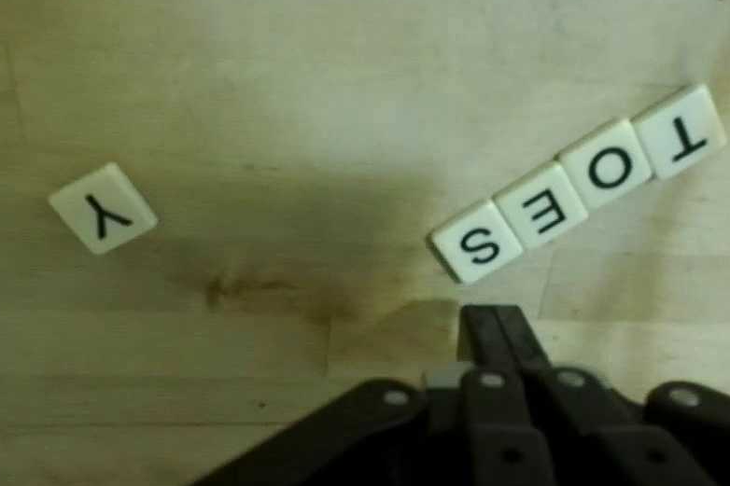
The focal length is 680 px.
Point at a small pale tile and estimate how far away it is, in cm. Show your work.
Pixel: (103, 208)
Endpoints: (82, 178), (124, 242)
Size in pixels = sqrt((124 - 82)^2 + (242 - 178)^2) = 77 px
Physical size: about 1.8 cm
Distance = focal length * physical size / size in pixels = 680 * 1.8 / 77 = 15.9 cm
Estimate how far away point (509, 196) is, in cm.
17.4
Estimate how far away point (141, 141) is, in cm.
16.2
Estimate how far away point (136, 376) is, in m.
0.200
